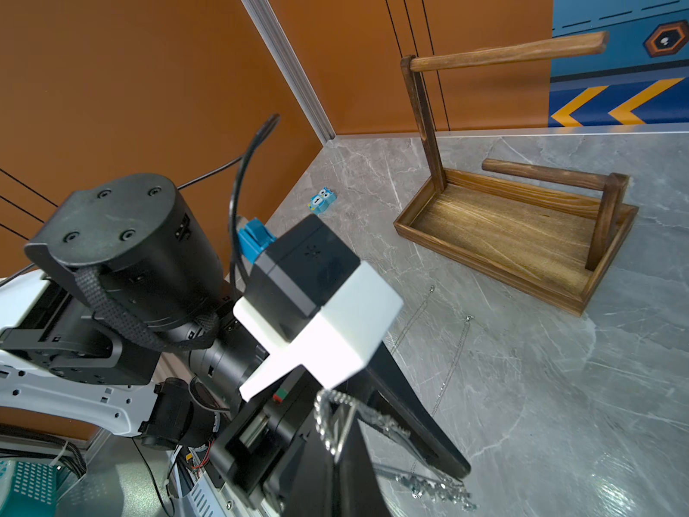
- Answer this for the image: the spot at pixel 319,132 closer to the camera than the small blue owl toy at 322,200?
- no
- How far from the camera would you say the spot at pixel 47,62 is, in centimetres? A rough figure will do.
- around 49 centimetres
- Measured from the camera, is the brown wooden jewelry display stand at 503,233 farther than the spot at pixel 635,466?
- yes
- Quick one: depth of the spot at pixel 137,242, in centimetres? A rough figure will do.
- around 12 centimetres
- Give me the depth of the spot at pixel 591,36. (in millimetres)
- around 279 millimetres
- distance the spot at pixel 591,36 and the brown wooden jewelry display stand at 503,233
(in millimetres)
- around 262 millimetres
